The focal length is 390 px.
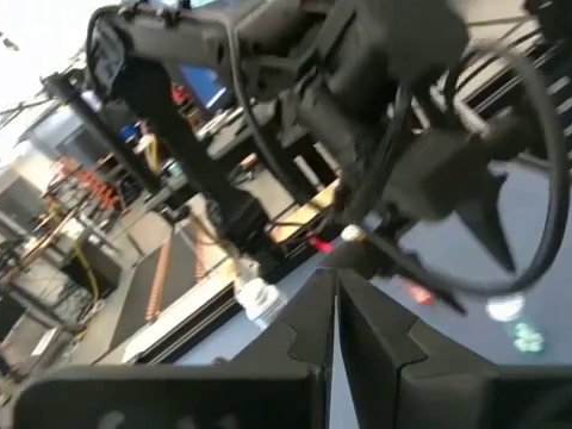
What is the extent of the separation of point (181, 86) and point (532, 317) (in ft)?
2.526

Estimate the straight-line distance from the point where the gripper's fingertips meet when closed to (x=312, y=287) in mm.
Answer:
21

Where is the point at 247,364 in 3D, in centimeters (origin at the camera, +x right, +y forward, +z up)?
(-0.6, 5.7, -2.2)

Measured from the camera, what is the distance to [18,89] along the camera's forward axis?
3.962 m

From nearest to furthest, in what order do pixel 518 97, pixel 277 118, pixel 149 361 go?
pixel 518 97 < pixel 149 361 < pixel 277 118

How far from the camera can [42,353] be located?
3.613 m

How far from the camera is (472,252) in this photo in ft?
1.408

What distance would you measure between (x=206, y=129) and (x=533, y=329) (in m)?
0.968

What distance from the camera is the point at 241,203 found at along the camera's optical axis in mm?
599

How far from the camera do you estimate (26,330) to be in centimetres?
379.8

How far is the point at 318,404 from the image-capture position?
0.038 meters

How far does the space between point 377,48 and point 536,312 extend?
0.903 ft

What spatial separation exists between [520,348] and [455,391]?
0.341m

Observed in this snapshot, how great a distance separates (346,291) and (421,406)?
0.138 feet

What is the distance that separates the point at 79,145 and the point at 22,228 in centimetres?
105.5

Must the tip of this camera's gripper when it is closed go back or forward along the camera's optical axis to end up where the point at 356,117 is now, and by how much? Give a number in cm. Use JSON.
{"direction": "forward", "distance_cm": 15.5}

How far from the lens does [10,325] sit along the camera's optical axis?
360.4 centimetres

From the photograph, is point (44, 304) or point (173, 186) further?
point (44, 304)

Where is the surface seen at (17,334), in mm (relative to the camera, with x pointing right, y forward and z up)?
(-2576, 3755, -1149)

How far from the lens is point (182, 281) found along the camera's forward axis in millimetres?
3036

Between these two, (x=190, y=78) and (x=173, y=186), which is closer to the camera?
(x=190, y=78)

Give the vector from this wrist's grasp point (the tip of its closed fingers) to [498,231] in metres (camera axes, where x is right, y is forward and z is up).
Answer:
(0.145, 0.172, 0.007)

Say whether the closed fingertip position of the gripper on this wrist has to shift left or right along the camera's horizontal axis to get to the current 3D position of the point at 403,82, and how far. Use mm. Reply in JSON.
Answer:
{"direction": "right", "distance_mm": 56}

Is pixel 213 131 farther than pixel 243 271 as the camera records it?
Yes

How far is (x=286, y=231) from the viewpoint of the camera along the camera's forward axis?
0.700 meters

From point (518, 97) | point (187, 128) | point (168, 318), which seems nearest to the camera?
point (187, 128)

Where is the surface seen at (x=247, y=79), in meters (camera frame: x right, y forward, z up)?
(-0.028, 0.280, 0.098)
